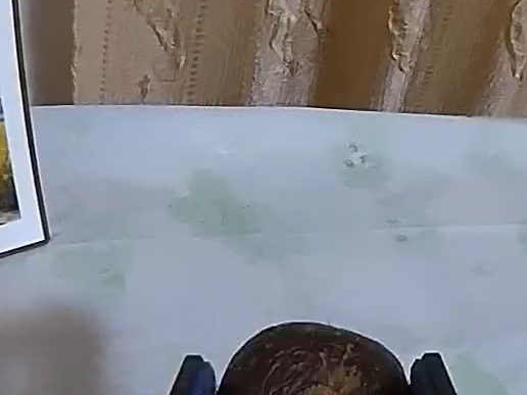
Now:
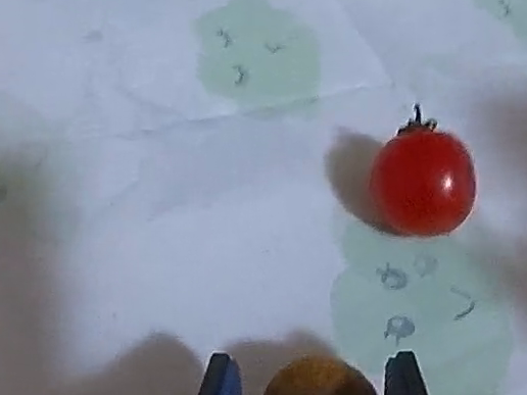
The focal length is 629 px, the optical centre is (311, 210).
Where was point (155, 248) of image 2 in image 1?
out of view
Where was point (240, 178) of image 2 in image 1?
out of view
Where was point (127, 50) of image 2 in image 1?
out of view
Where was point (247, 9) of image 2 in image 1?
out of view
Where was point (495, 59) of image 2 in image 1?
out of view
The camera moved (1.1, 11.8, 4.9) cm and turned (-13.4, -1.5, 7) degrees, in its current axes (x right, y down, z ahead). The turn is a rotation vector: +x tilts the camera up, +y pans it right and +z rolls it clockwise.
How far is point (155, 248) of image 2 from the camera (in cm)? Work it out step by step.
In image 1: out of view, so can't triangulate
Depth ≈ 16.3 cm
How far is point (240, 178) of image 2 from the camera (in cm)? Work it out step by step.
In image 1: out of view, so can't triangulate
Depth ≈ 18.1 cm
